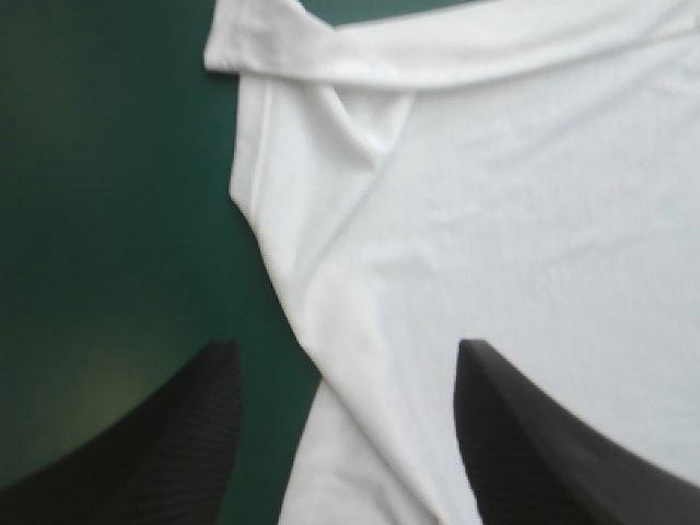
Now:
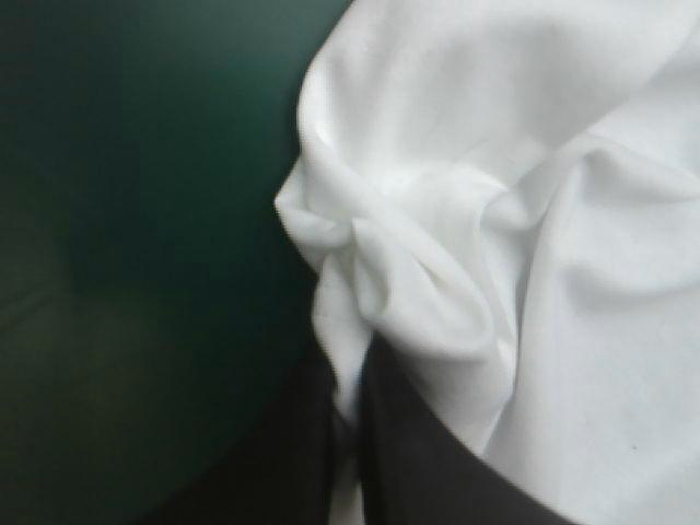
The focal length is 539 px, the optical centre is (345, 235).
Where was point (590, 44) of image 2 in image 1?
[568, 115]
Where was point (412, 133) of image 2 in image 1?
[496, 136]
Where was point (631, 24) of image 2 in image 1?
[585, 112]
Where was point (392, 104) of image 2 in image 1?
[489, 123]
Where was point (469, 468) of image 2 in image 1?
on the gripper
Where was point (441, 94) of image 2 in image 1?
[508, 124]
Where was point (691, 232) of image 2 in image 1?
[616, 202]
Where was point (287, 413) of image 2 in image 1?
on the gripper
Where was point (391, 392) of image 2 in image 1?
on the gripper
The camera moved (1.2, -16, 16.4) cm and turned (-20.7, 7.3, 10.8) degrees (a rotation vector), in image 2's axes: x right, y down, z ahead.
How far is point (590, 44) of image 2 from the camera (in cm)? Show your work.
Match in image 1: (568, 115)
Lens distortion: small
Corrected for the turn = (568, 115) rotated by (20.7, -7.3, -10.8) degrees = (473, -148)
Shift in y = -148 − 44 = -192 px
Pixels from centre = -148 − 235 = -383 px
Depth = (focal length × move down − pixels from centre × move ahead) / shift = (539 × (-16) − (-383) × 16.4) / (-192) = (-8624 − (-6281.2)) / (-192) = -2342.8 / (-192) = 12.2 cm
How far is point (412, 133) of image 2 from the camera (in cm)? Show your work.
Match in image 1: (496, 136)
Lens distortion: small
Corrected for the turn = (496, 136) rotated by (20.7, -7.3, -10.8) degrees = (398, -108)
Shift in y = -108 − 133 = -241 px
Pixels from centre = -108 − 235 = -343 px
Depth = (focal length × move down − pixels from centre × move ahead) / shift = (539 × (-16) − (-343) × 16.4) / (-241) = (-8624 − (-5625.2)) / (-241) = -2998.8 / (-241) = 12.4 cm
